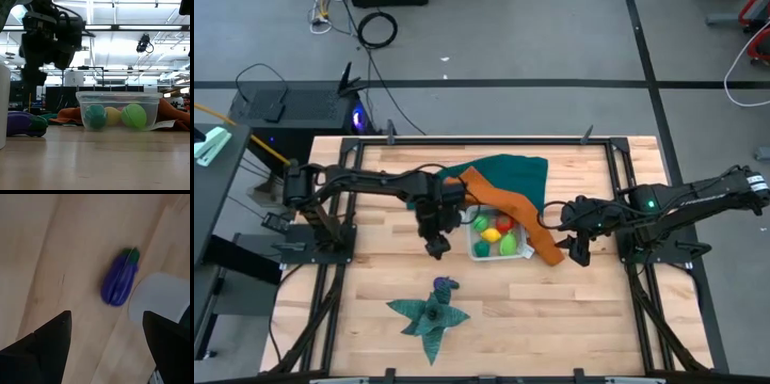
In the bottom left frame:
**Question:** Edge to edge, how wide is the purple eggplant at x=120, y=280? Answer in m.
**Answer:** 0.031 m.

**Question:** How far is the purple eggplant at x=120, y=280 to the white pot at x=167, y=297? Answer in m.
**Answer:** 0.071 m.

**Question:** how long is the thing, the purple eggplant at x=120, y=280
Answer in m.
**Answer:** 0.071 m.

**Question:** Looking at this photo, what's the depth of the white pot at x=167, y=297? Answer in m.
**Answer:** 0.215 m.

